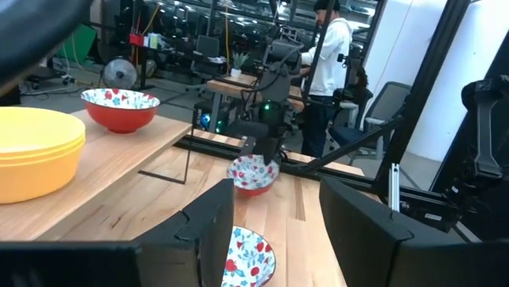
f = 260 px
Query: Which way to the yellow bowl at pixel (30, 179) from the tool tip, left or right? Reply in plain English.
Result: Left, that's it.
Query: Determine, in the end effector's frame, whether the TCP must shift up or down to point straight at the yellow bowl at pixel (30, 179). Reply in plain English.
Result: Shift down.
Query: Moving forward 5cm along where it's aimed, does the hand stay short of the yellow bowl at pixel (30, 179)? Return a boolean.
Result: true
